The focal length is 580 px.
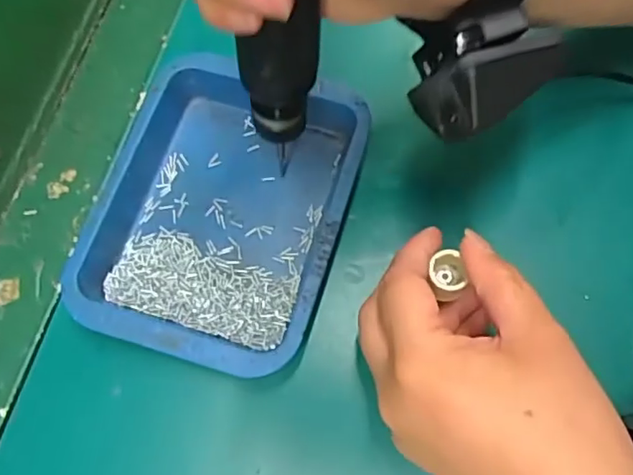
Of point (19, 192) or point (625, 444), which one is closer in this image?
point (625, 444)

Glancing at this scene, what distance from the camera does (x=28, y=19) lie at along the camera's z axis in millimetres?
401

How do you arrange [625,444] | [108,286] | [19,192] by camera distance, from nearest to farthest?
[625,444] → [108,286] → [19,192]

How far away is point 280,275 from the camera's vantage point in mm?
293

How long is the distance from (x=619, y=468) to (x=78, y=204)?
27.8 centimetres

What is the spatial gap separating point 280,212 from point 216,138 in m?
0.06

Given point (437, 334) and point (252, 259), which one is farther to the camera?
point (252, 259)

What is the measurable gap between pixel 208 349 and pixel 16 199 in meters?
0.15

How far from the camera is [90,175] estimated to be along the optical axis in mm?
321

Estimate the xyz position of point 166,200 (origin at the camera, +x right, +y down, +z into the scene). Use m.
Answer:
(-0.081, -0.020, 0.311)

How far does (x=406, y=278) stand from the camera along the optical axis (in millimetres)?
234

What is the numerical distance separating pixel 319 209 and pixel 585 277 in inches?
5.55

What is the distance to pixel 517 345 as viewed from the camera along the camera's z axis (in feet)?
0.70

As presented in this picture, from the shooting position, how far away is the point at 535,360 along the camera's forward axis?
207 millimetres

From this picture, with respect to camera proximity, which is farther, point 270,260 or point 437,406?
point 270,260

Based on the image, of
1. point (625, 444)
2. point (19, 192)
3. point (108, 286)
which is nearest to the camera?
point (625, 444)

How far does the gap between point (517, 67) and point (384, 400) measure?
0.461 ft

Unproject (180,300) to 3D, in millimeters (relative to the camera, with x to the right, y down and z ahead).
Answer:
(-67, 31, 284)

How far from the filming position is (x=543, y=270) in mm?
295

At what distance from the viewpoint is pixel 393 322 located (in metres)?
0.22

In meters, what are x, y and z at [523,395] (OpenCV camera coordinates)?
(0.071, 0.054, 0.197)

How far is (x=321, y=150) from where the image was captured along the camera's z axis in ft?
1.05
